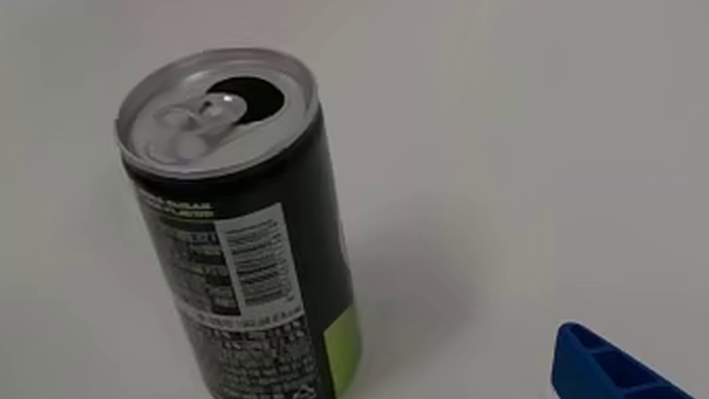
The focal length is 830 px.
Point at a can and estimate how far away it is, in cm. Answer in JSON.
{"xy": [233, 182], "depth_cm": 18.9}
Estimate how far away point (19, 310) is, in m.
0.306
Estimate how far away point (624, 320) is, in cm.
25.3
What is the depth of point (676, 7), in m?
0.382
